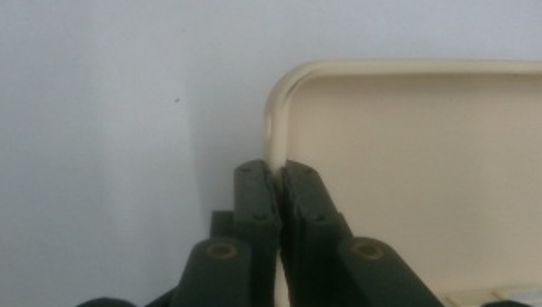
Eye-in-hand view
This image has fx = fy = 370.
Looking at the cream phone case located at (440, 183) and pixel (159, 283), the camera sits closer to the cream phone case located at (440, 183).
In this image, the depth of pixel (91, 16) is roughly 142 mm.
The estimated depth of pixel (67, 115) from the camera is 134 mm.
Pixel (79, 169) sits 132 mm from the camera.
